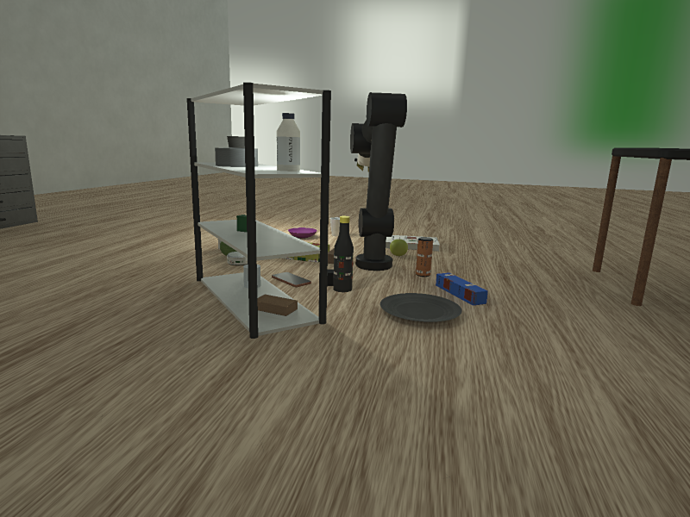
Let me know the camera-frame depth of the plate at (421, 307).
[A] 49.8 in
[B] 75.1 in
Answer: A
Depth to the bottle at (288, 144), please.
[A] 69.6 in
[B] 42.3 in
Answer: B
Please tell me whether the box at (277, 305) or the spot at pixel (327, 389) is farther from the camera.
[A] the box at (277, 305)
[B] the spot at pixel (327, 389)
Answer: A
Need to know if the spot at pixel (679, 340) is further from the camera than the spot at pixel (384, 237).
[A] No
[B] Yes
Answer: A
